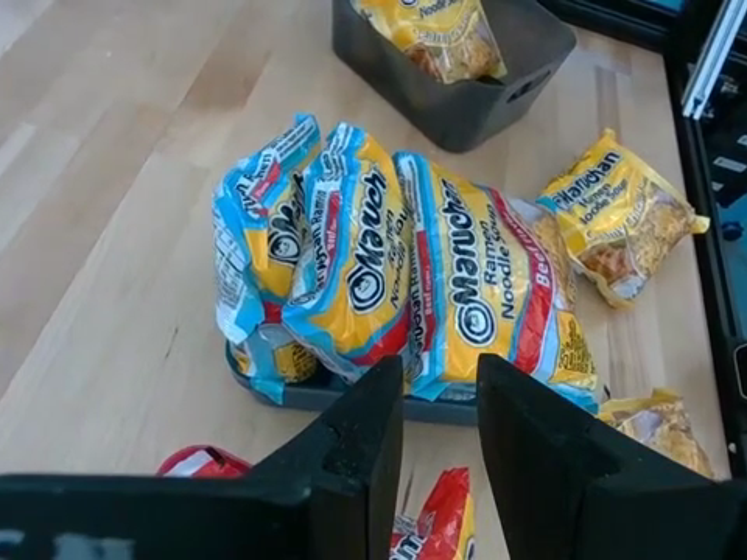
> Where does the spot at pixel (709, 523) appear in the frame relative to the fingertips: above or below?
below
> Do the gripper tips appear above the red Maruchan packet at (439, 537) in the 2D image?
yes
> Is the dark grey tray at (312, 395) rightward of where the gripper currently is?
no
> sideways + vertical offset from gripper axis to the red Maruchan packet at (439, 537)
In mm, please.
right by 6 millimetres / down by 78 millimetres
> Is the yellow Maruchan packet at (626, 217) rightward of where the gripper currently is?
yes
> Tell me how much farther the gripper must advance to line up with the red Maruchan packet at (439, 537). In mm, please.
29 millimetres
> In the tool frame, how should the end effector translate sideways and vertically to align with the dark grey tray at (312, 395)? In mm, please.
left by 53 millimetres / down by 92 millimetres
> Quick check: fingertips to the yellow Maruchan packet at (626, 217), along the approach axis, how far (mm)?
305 millimetres
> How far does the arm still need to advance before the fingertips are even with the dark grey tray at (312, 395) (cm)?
13.7 centimetres
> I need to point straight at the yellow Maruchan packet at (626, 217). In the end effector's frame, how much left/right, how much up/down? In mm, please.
right by 179 millimetres / down by 31 millimetres
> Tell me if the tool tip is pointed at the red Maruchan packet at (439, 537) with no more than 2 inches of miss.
no
